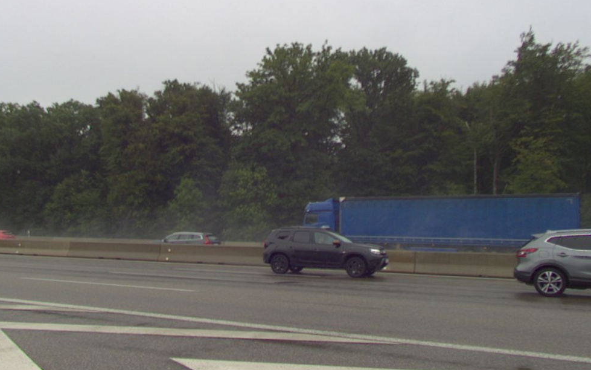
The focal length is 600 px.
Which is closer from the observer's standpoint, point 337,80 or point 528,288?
point 528,288

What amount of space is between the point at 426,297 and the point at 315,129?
59666mm

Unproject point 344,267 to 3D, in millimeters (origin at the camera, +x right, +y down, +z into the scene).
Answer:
(1560, 2676, 20401)

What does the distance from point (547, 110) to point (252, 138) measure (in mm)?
38816

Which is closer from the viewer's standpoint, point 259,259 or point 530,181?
point 259,259

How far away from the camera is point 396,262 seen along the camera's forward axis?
23.6 m

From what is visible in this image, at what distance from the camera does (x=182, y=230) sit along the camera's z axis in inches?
2934

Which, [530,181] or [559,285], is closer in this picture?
[559,285]

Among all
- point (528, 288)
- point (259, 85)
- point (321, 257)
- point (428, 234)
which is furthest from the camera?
point (259, 85)

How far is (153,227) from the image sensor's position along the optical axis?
254ft

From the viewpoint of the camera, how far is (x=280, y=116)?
72.3m

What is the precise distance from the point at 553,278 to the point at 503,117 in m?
69.4

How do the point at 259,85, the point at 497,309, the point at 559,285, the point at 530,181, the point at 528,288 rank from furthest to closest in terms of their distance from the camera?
the point at 259,85 → the point at 530,181 → the point at 528,288 → the point at 559,285 → the point at 497,309

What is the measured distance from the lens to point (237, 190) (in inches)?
2862

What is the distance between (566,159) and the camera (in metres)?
81.5

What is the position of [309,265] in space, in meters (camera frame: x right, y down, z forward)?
(0.45, 2.63, 20.58)

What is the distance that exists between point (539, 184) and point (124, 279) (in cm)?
6007

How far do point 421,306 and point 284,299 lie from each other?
2.65 metres

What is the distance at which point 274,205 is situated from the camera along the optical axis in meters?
72.0

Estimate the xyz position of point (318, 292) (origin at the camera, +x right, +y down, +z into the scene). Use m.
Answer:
(0.51, 2.48, 14.46)

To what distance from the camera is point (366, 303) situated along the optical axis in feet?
40.1

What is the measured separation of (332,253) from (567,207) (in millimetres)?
20228

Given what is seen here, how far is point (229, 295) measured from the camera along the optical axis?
12.8m
